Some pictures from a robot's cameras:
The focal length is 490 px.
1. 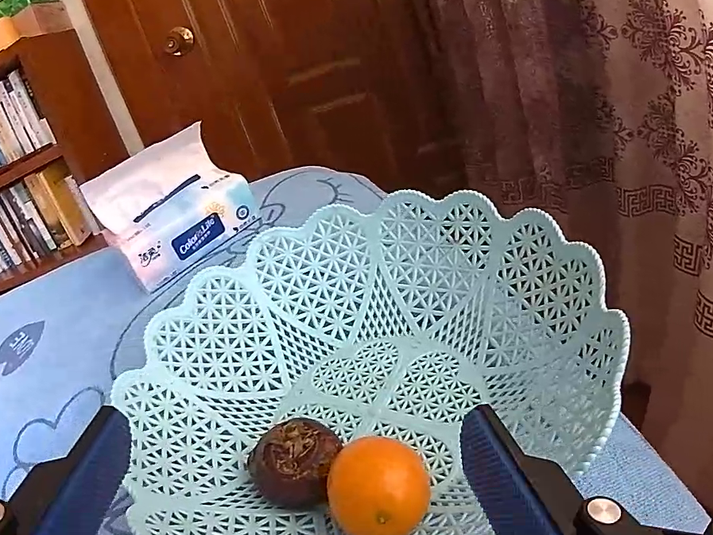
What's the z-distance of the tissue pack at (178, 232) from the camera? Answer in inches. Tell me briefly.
Around 15.8 inches.
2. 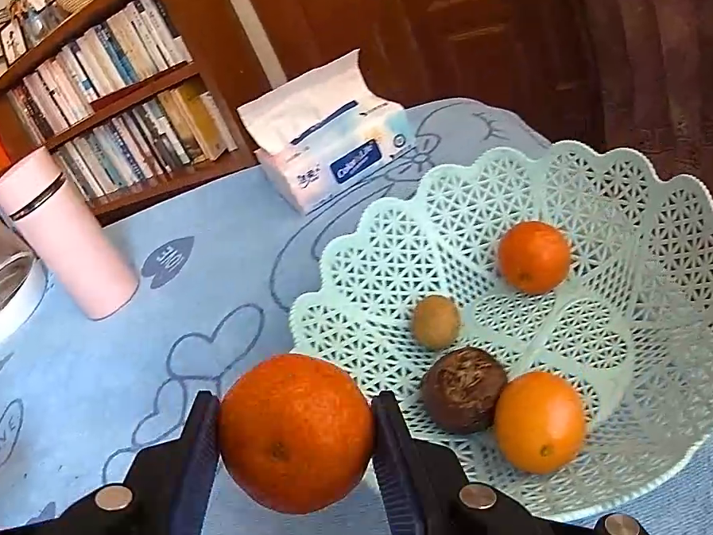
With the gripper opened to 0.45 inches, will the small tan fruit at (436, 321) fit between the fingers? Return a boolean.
False
